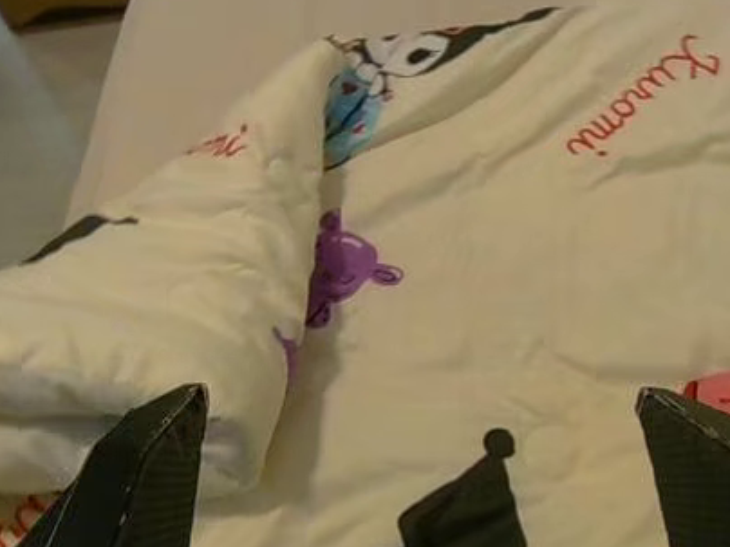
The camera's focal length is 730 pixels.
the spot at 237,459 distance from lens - 41 cm
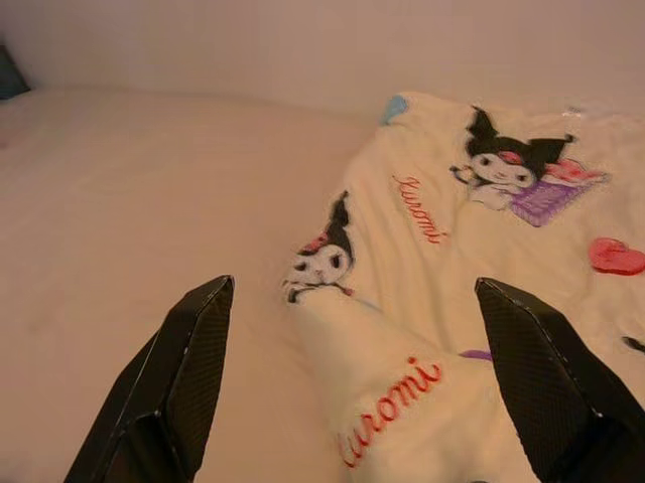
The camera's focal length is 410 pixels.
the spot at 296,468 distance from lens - 41 cm
